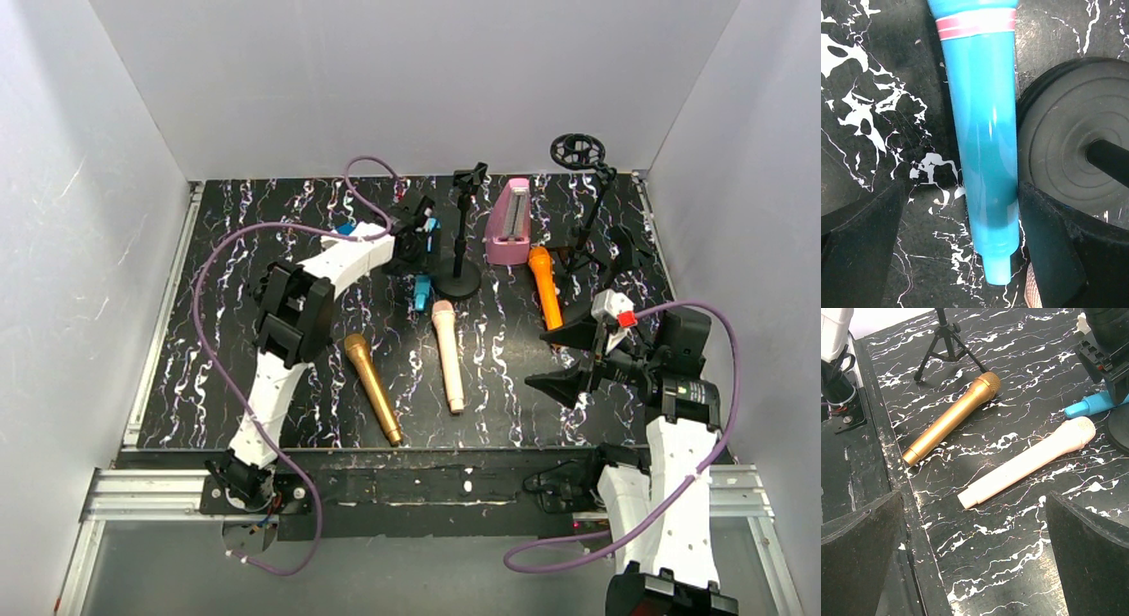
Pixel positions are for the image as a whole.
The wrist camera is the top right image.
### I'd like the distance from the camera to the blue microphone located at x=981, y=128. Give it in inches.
About 4.9 inches from the camera.

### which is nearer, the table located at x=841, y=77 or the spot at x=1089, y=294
That's the spot at x=1089, y=294.

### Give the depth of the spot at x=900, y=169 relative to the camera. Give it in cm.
16.0 centimetres or so.

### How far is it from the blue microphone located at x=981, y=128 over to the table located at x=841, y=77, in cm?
About 8.3 centimetres, straight-line.

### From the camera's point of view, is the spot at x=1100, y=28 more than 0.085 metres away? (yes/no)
yes

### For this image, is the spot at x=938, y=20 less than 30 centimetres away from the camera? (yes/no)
yes

